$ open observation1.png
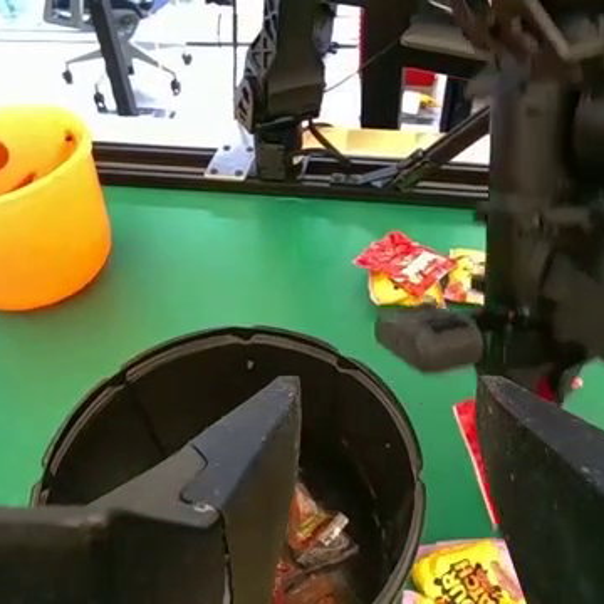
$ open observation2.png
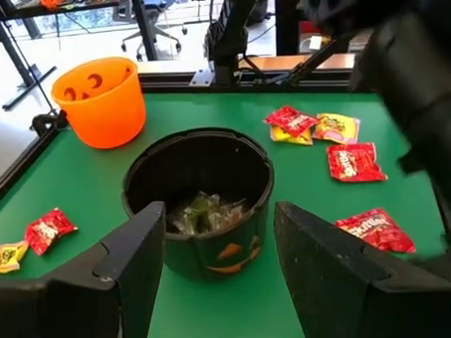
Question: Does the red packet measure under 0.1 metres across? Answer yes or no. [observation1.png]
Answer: Yes.

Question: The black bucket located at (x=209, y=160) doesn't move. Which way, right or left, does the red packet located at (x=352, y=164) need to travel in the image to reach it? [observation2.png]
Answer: left

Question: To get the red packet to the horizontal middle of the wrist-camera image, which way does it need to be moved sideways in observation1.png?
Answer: left

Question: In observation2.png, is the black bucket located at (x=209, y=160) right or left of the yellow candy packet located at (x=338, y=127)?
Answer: left

